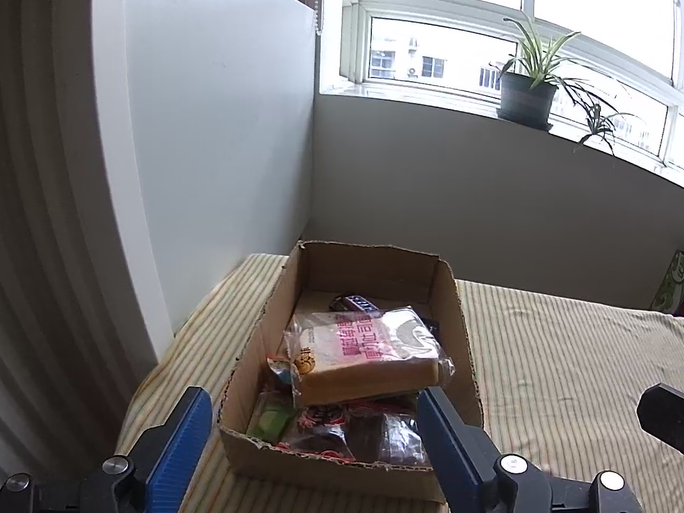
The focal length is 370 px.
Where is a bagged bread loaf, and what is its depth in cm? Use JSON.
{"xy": [363, 359], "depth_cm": 25.5}
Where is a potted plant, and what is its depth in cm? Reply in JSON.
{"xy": [529, 93], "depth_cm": 61.8}
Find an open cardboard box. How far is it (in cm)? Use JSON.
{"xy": [463, 353], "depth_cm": 27.2}
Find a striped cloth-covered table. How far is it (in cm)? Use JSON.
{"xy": [588, 377], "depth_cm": 31.9}
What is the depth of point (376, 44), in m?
1.245
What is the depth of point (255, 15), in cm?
36.7
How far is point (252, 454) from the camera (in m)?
0.210
